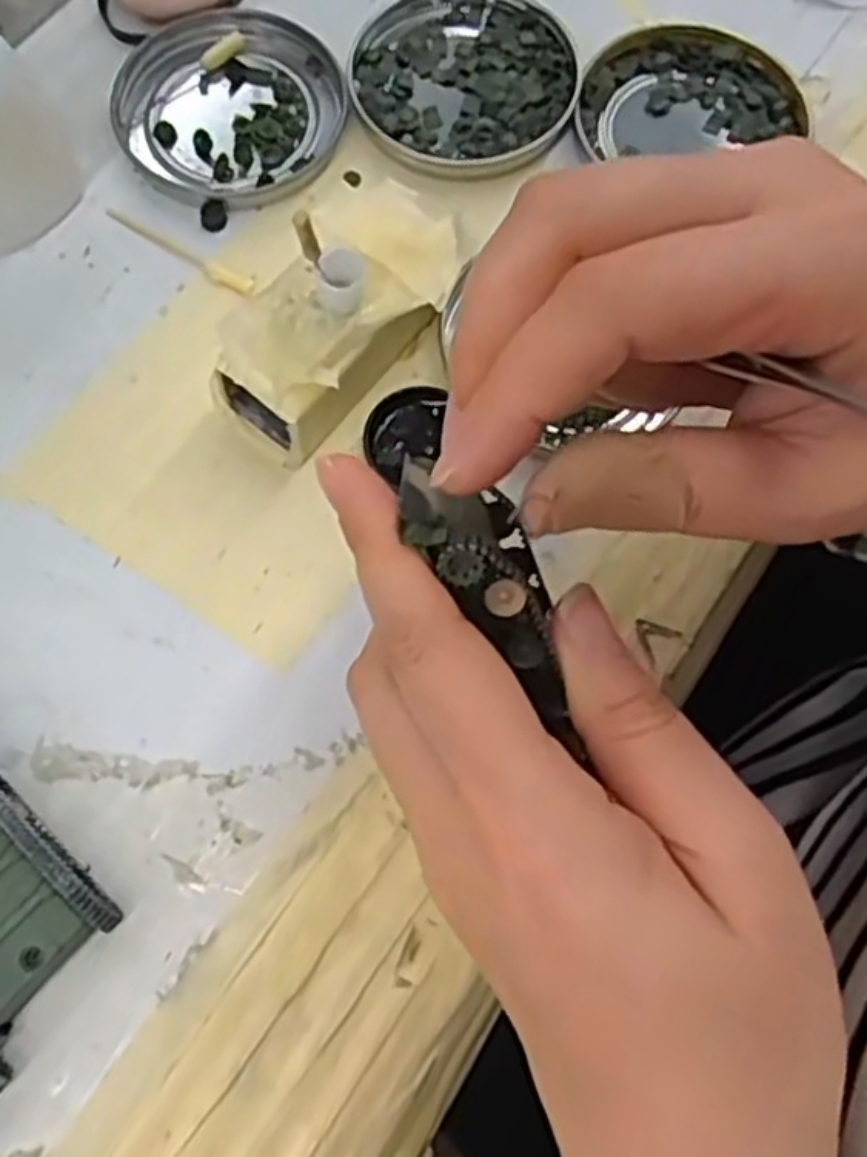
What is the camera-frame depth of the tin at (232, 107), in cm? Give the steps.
Opposite edges: (109, 109), (348, 109)
Actual size across the line of sight ≈ 8.4 cm
Apparent size = 348 - 109 = 239 px
Focal length ≈ 940 px
Distance from the camera = focal length * actual size / apparent size = 940 * 8.4 / 239 = 33.0 cm
